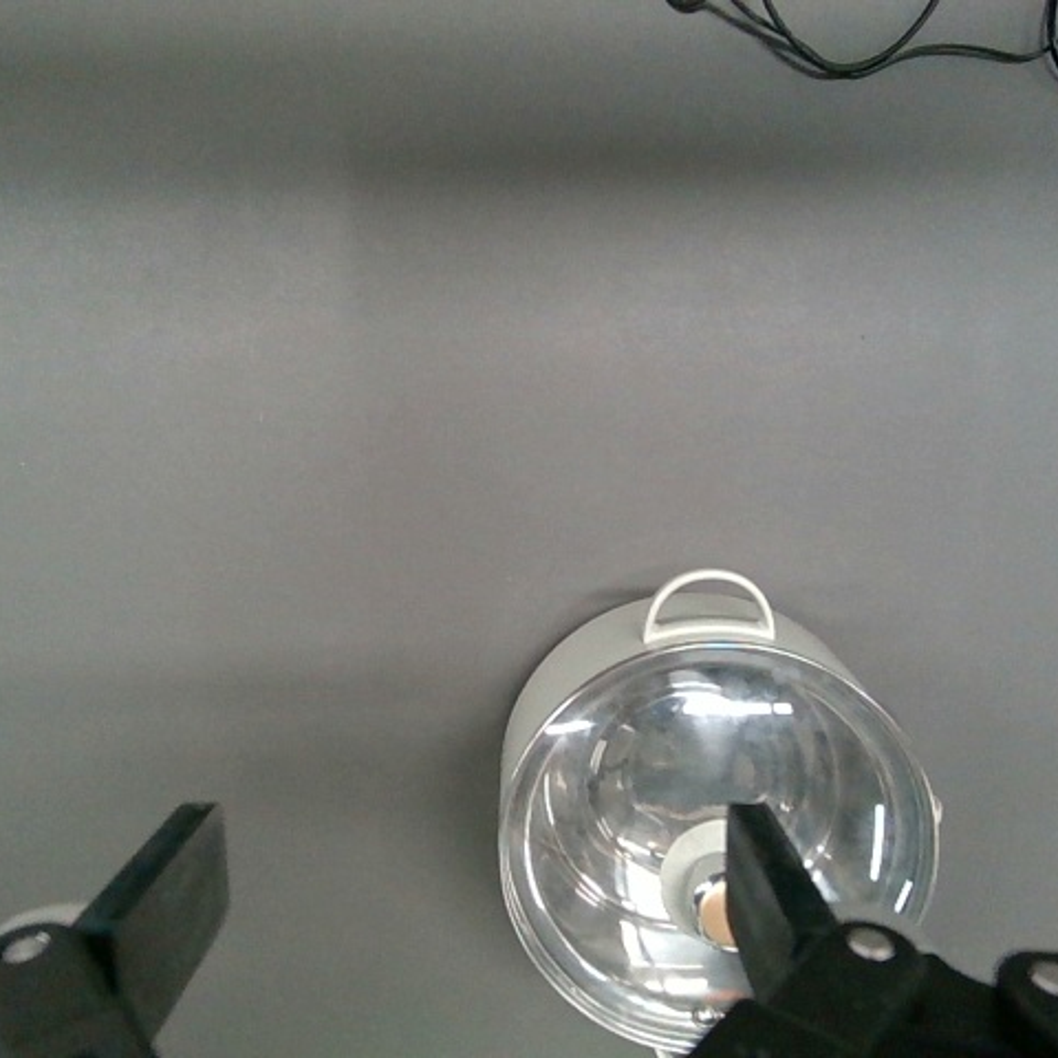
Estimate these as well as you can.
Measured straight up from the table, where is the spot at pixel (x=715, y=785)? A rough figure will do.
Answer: 2cm
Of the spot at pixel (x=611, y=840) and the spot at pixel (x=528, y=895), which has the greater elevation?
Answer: the spot at pixel (x=528, y=895)
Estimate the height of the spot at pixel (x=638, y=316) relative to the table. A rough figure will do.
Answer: 0cm
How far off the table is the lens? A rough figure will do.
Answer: 58cm
